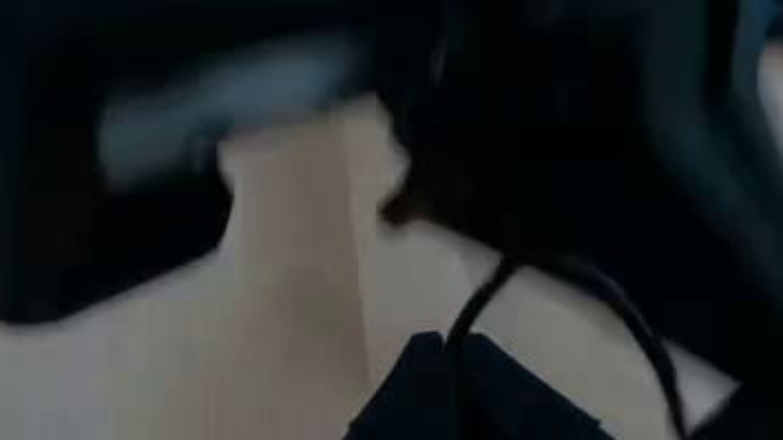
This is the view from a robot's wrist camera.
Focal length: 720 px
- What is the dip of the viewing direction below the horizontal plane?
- roughly 46 degrees
